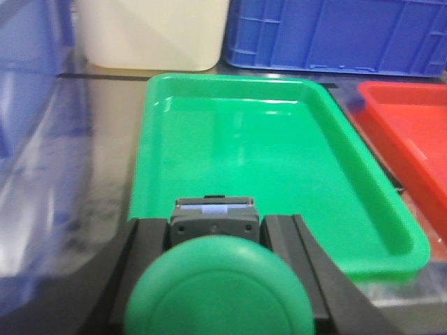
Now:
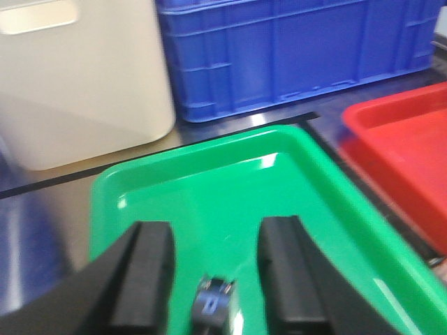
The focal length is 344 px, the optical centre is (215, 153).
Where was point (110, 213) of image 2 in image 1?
[159, 105]
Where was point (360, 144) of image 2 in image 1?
[366, 113]
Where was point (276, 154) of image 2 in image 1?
[296, 102]
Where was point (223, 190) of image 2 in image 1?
[249, 115]
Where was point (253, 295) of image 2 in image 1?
[259, 178]
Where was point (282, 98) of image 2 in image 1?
[311, 66]
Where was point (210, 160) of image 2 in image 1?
[243, 92]
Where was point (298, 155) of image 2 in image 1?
[315, 105]
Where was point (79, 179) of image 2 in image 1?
[134, 80]
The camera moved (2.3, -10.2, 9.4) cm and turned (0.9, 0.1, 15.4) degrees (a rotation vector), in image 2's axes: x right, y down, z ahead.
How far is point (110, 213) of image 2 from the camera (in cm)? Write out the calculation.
In image 1: (159, 105)
Lens distortion: small
Corrected for the turn = (159, 105) rotated by (-0.9, -0.1, -15.4) degrees = (148, 127)
Shift in y = 127 − 213 = -86 px
Pixels from centre = 127 − 153 = -26 px
Depth = (focal length × move down − pixels from centre × move ahead) / shift = (344 × (-10.2) − (-26) × 9.4) / (-86) = (-3508.8 − (-244.4)) / (-86) = -3264.4 / (-86) = 38.0 cm
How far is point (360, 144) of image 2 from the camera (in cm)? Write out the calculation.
In image 1: (366, 113)
Lens distortion: small
Corrected for the turn = (366, 113) rotated by (-0.9, -0.1, -15.4) degrees = (350, 80)
Shift in y = 80 − 144 = -64 px
Pixels from centre = 80 − 153 = -73 px
Depth = (focal length × move down − pixels from centre × move ahead) / shift = (344 × (-10.2) − (-73) × 9.4) / (-64) = (-3508.8 − (-686.2)) / (-64) = -2822.6 / (-64) = 44.1 cm
